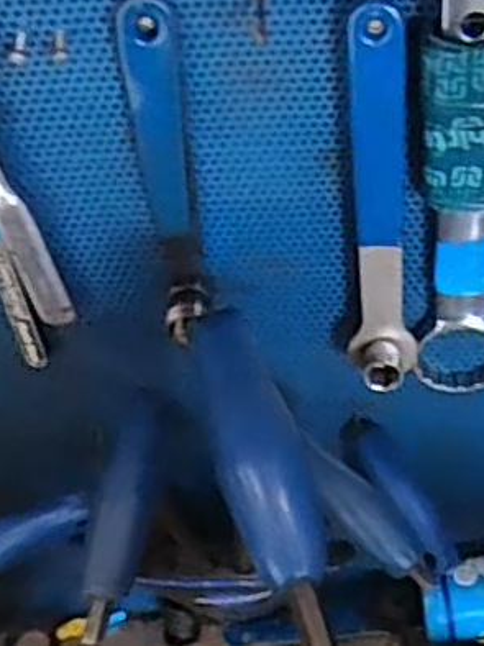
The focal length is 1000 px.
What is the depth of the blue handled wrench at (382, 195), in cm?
43.7
